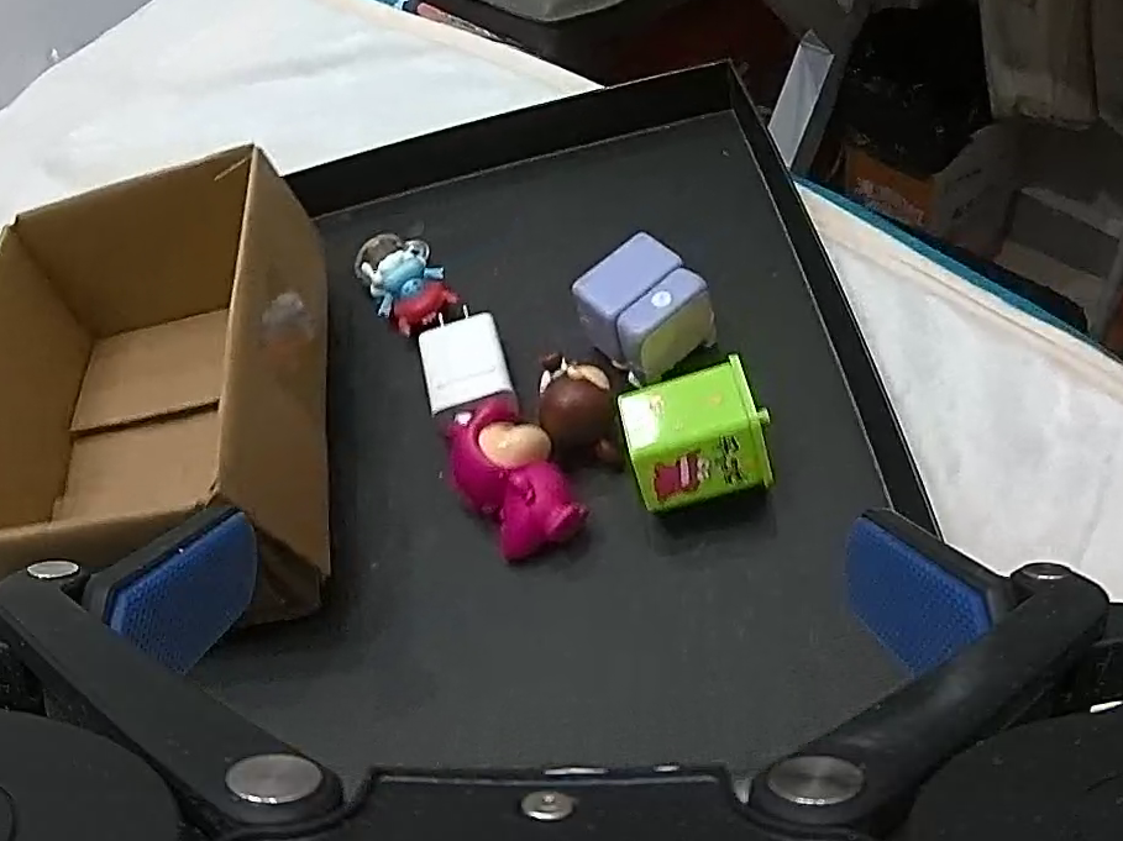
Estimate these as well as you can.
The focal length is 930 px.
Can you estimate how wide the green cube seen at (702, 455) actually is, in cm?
Just about 5.4 centimetres.
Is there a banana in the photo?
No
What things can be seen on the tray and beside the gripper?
Cardboard box, toy figures, white plug adapter, lilac block, green container
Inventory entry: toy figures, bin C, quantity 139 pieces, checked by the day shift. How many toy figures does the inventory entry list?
139 pieces
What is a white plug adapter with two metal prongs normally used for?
Charging electronic devices
